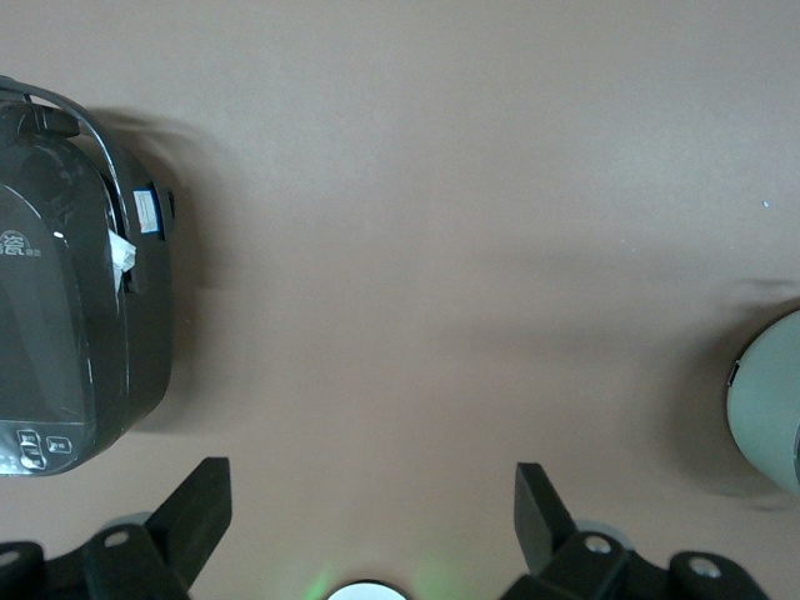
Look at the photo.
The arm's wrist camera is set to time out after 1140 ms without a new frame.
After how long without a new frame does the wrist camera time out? 1140 ms
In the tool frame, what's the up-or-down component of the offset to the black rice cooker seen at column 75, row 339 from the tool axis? Up 0.005m
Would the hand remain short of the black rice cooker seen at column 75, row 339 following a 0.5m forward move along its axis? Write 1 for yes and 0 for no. 0
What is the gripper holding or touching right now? The gripper is open and isn't holding anything.
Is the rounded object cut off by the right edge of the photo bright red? No, it is pale green.
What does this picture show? A robot gripper's two open black fingers are over a plain beige surface, with a dark, glossy appliance like a rice cooker at the left and a pale green rounded object partly in view at the right.
